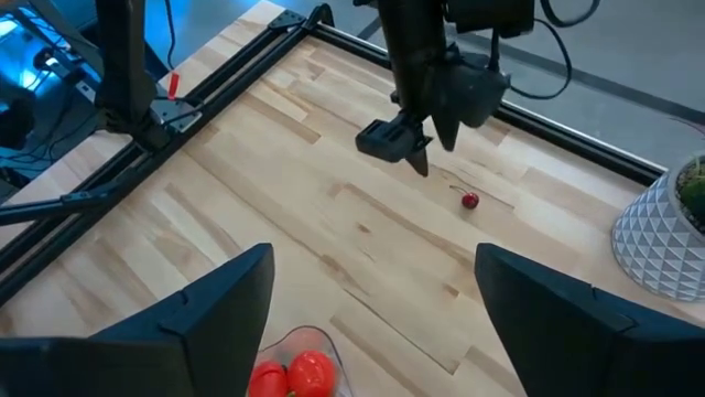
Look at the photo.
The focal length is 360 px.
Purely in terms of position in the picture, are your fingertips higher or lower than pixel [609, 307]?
higher
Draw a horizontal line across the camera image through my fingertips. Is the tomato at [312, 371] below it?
yes
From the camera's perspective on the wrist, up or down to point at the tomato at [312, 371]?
down
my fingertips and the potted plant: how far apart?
~39.7 cm
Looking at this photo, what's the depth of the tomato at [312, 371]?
~39.2 cm
